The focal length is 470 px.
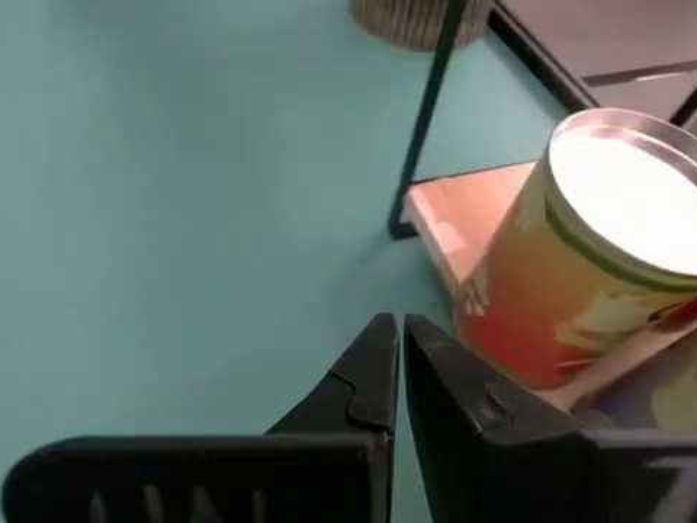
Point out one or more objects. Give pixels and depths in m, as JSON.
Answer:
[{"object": "corner can", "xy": [613, 231], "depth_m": 0.133}]

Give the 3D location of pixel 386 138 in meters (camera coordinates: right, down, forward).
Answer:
(0.029, -0.092, 0.355)

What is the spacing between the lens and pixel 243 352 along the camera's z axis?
0.817ft

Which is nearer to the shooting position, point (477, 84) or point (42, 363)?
point (42, 363)

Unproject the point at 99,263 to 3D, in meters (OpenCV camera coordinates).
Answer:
(-0.140, 0.001, 0.270)

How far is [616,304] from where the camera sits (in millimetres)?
141

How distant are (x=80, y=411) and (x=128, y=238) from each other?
0.332 ft

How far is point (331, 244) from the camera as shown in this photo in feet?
0.965

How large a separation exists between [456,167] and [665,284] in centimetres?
22.7

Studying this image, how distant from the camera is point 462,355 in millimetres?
82

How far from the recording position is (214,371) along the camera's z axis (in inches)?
9.54

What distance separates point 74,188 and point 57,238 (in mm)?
39

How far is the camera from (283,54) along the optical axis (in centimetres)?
40.0

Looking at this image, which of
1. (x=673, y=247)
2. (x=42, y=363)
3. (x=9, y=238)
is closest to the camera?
(x=673, y=247)

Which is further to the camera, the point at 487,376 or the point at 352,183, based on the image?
the point at 352,183

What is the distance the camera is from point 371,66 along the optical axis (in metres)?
0.404

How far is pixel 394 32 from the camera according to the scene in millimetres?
414

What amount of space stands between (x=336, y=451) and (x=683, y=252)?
0.138 metres
